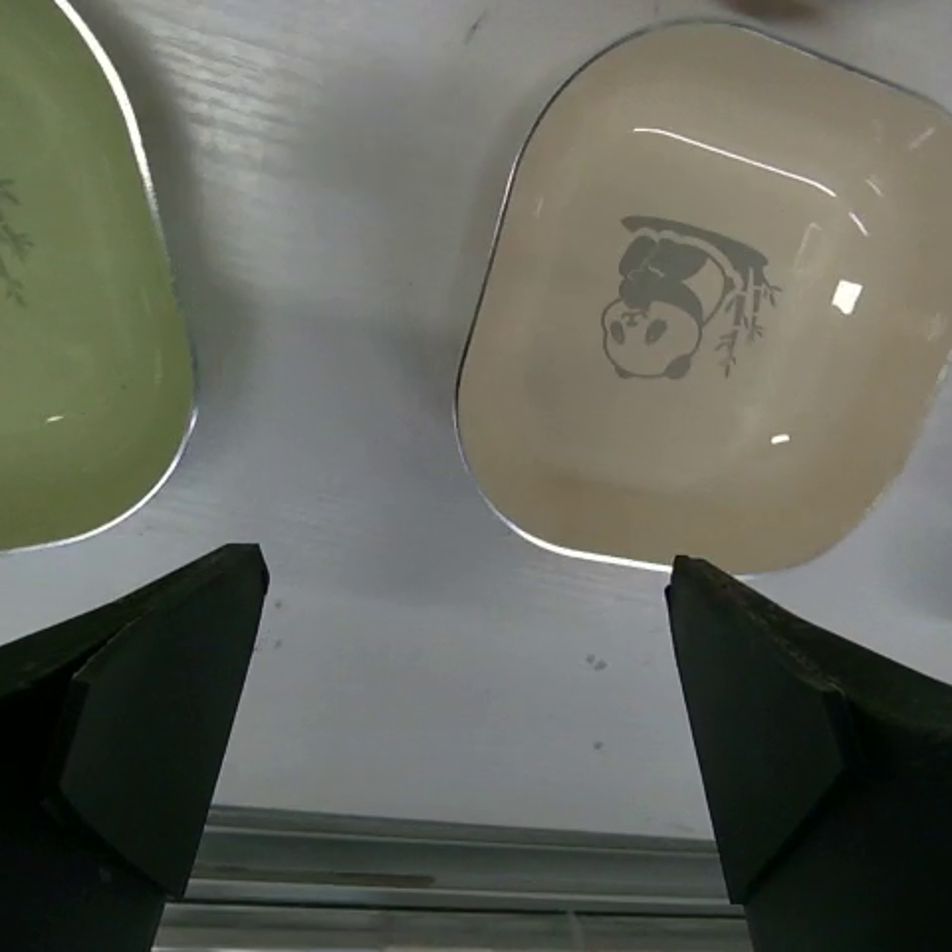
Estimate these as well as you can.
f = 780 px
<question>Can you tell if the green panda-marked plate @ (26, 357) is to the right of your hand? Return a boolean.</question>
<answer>False</answer>
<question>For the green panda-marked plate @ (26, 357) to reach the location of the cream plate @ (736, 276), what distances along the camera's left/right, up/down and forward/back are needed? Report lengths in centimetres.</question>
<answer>Right by 20.5 centimetres; up by 3.0 centimetres; forward by 3.0 centimetres.</answer>
